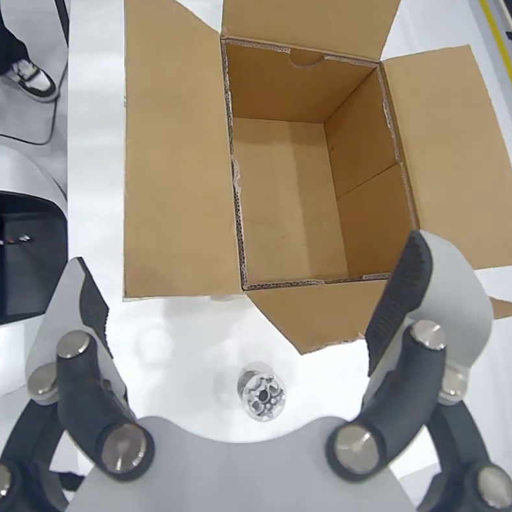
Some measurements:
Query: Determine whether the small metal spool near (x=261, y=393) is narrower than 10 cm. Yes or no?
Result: Yes.
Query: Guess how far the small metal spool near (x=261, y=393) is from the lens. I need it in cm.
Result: Approximately 39.2 cm.
